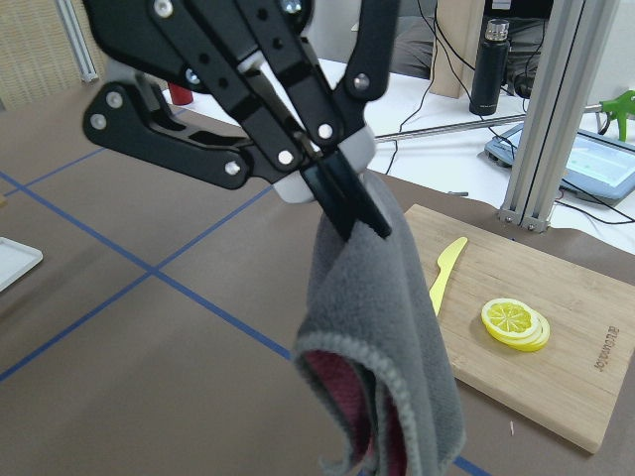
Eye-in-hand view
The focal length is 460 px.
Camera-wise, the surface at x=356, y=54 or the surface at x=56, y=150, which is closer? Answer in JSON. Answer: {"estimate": "surface at x=356, y=54"}
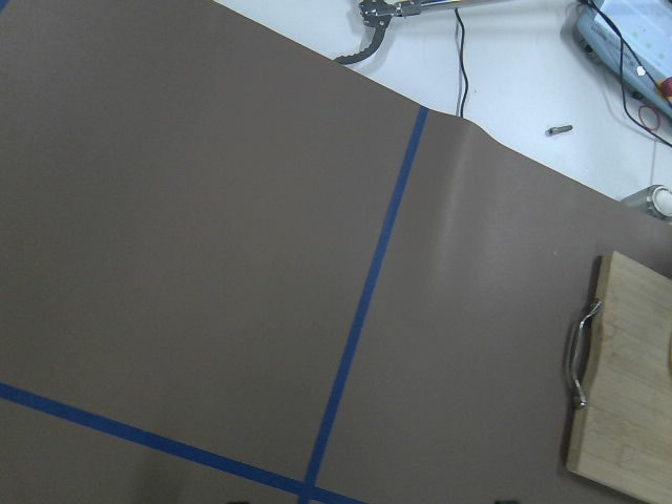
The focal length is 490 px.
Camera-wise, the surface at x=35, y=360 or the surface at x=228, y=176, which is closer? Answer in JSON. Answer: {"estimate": "surface at x=35, y=360"}
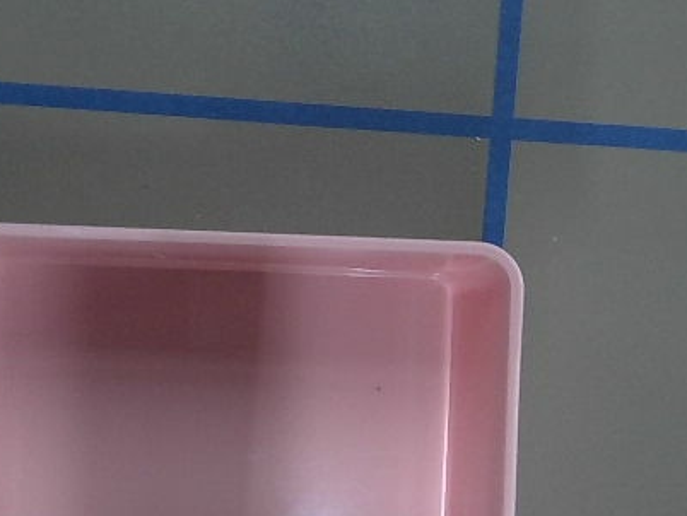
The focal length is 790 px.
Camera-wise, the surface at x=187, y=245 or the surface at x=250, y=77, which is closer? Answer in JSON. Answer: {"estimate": "surface at x=187, y=245"}
